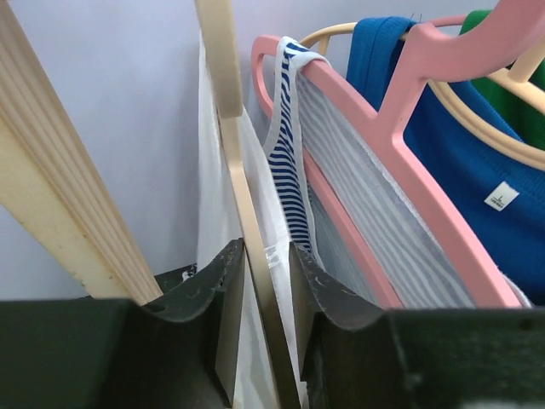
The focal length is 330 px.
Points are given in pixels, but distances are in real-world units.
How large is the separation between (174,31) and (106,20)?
0.05 metres

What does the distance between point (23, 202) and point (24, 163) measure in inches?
0.63

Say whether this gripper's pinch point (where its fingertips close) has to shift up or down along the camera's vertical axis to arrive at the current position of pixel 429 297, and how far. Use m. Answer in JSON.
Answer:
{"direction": "down", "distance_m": 0.033}

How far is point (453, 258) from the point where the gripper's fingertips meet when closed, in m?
0.09

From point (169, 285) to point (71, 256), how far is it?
0.51 metres

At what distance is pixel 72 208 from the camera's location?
4.62 inches

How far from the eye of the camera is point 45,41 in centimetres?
26.0

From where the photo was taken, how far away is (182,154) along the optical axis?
41.1 cm

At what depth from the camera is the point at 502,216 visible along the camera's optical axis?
0.668ft

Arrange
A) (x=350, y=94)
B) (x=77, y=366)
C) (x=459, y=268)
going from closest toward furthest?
(x=77, y=366)
(x=459, y=268)
(x=350, y=94)

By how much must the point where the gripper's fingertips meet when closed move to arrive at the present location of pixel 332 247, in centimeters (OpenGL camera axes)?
(5.2, -1.4, -13.2)

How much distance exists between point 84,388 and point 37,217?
0.343 ft

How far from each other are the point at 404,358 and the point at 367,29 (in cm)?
23.8

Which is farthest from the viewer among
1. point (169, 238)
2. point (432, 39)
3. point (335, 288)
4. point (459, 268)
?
point (169, 238)

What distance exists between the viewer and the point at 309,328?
7.1 cm

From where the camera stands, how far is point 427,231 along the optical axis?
17.4 cm

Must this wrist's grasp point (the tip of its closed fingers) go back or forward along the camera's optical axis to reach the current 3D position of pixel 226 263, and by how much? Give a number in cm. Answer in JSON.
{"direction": "back", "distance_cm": 3.7}

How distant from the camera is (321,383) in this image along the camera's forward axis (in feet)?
0.21

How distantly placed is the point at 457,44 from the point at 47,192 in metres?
0.15

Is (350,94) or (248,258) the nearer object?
(248,258)

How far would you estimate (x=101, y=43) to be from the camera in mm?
277

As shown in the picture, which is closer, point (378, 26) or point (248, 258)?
point (248, 258)

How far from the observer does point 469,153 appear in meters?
0.21

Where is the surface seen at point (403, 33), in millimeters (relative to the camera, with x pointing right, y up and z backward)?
(81, 109, -205)

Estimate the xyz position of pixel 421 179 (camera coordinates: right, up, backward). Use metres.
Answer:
(0.071, 0.014, -0.159)

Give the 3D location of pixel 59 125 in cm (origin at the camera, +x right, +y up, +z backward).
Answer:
(-7.7, 2.9, -11.8)
